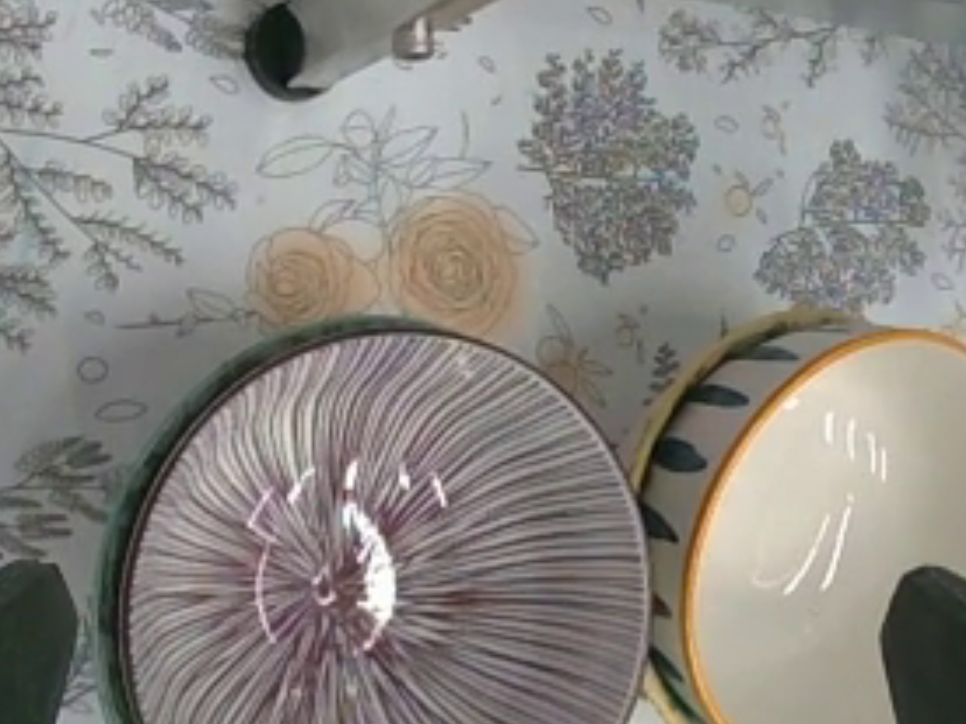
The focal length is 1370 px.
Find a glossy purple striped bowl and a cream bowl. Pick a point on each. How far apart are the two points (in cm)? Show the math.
Glossy purple striped bowl: at (376, 578), depth: about 31.4 cm
Cream bowl: at (841, 456), depth: about 35.8 cm
Difference in the image plane: about 12.1 cm
Depth difference = 35.8 - 31.4 = 4.4 cm
Total distance = sqrt(difference in the image plane^2 + depth difference^2) = sqrt(12.1^2 + 4.4^2) = 12.9 cm
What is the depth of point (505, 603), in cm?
31.6
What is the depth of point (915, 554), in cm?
36.8
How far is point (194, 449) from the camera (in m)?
0.257
